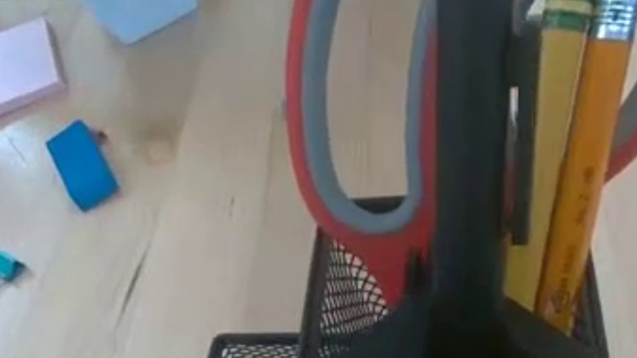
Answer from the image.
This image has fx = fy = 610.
[request] How far is the dark pen at <458, 125> from me, looking through this camera? I need it in centimetres. No need to be exact. Return JSON.
[reply] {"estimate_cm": 9}
[request] Please report the distance between the lens and the surface at <607, 100>. I need it in centimetres. No need to be exact. Return JSON.
[reply] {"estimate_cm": 10}
[request] The surface at <626, 119> is how far from the camera? I need it in centimetres. No need to be exact. Return JSON.
[reply] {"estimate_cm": 10}
[request] How far into the scene is the surface at <381, 2>, counting from the camera? I need it in centimetres. No need to be exact. Return JSON.
[reply] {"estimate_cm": 36}
[request] Hey, which is nearer the camera, the surface at <178, 319> or the surface at <61, 157>? Return JSON.
[reply] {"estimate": "surface at <178, 319>"}
